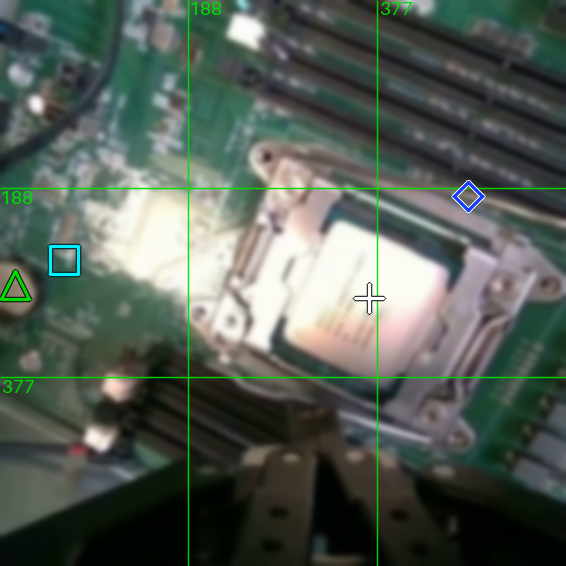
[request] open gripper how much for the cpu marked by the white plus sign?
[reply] 1.5 inches
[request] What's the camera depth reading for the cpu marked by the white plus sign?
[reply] 6.1 inches
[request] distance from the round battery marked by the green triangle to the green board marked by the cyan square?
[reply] 0.8 inches
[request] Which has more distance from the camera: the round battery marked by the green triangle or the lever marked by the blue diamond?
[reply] the round battery
